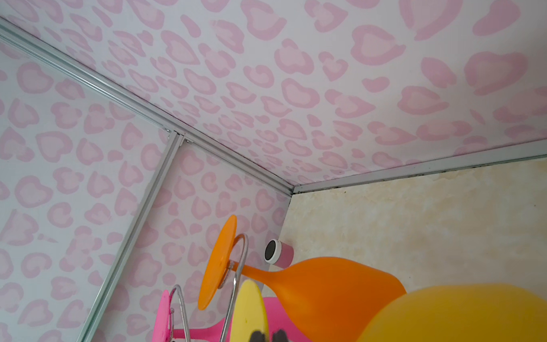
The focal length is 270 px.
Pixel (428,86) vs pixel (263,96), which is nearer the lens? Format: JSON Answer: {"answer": "pixel (428,86)"}
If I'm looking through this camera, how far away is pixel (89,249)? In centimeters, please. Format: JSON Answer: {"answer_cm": 66.1}
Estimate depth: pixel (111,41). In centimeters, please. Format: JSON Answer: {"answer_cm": 56.2}
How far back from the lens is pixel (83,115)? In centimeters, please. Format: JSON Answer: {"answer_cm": 69.3}
